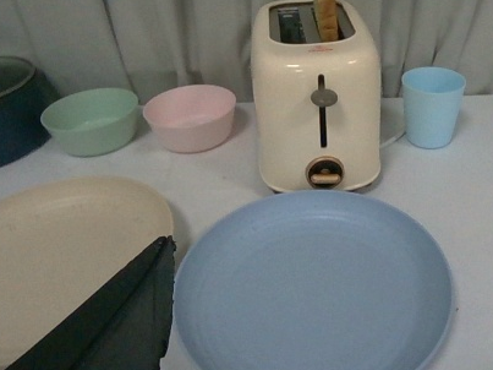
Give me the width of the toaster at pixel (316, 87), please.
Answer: approximately 12.7 cm
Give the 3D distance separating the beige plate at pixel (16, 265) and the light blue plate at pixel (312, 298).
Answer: approximately 28.3 cm
